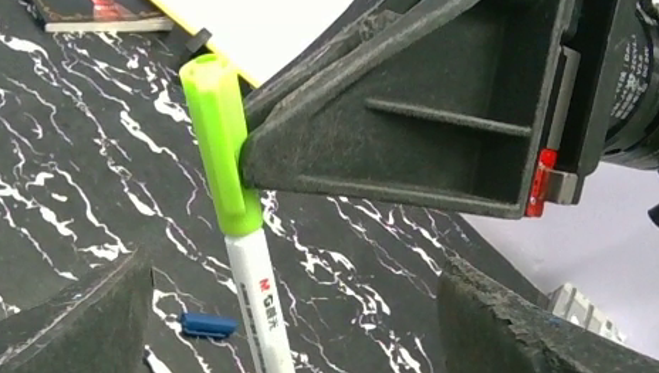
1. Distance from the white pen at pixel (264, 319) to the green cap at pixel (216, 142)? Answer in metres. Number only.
0.049
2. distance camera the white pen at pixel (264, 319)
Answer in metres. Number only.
0.155
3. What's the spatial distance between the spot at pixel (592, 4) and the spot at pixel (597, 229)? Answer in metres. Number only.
0.605
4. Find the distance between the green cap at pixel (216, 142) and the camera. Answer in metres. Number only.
0.135
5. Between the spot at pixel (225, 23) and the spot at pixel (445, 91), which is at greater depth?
spot at pixel (225, 23)
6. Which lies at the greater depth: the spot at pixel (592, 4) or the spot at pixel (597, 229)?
spot at pixel (597, 229)
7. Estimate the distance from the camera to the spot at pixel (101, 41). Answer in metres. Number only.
0.590
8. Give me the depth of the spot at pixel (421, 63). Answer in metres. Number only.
0.161
